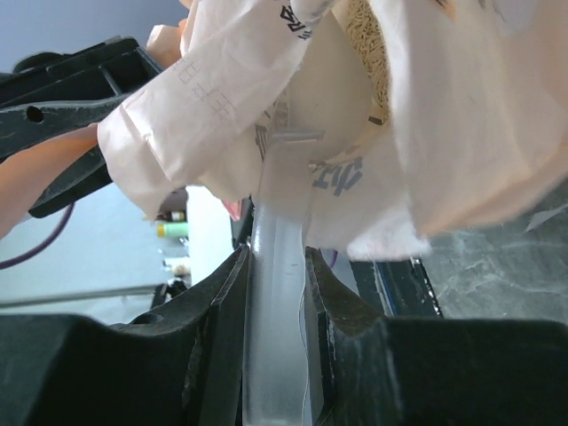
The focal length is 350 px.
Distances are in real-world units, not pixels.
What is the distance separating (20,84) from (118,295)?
2619 mm

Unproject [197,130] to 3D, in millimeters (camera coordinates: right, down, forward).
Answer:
(-32, -28, 120)

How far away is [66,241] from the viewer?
2531mm

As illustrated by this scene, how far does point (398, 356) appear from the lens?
0.032 meters

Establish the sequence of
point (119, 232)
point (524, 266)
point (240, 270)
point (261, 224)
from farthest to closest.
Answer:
point (119, 232)
point (524, 266)
point (261, 224)
point (240, 270)

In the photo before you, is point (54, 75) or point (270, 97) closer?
point (270, 97)

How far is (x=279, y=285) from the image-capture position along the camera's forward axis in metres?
0.139

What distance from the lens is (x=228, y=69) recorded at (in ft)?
0.397

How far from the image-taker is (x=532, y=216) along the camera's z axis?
0.699ft

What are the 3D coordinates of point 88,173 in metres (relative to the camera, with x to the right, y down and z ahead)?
(-0.107, -0.020, 0.183)

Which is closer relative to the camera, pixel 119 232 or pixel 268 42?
pixel 268 42

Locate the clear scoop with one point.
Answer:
[275,267]

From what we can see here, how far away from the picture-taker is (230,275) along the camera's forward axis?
0.108m

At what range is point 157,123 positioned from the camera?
120mm

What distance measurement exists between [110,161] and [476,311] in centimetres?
25.9

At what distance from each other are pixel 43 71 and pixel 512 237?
0.300 metres

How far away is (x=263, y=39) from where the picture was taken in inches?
4.77

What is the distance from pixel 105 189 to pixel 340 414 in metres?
3.131
